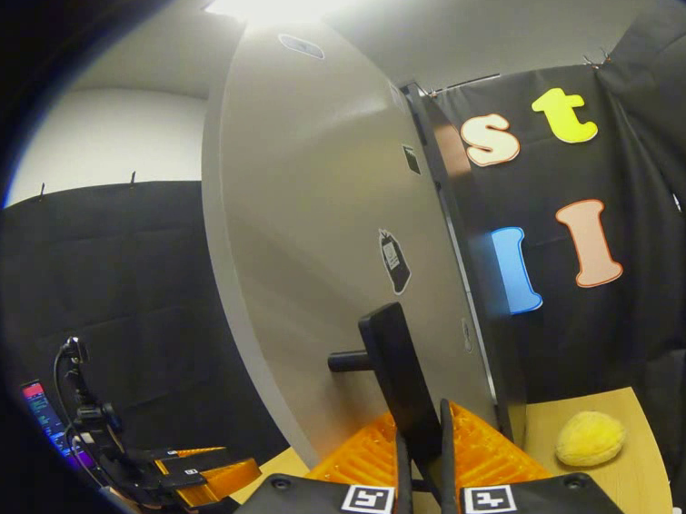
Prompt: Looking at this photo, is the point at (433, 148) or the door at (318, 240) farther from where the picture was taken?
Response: the point at (433, 148)

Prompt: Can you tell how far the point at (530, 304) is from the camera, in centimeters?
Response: 72.7 centimeters

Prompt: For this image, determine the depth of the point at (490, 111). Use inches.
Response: 32.3 inches

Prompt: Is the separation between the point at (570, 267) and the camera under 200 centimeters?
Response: yes

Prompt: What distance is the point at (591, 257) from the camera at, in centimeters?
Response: 64.5 centimeters

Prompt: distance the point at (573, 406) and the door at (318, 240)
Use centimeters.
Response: 93.4 centimeters

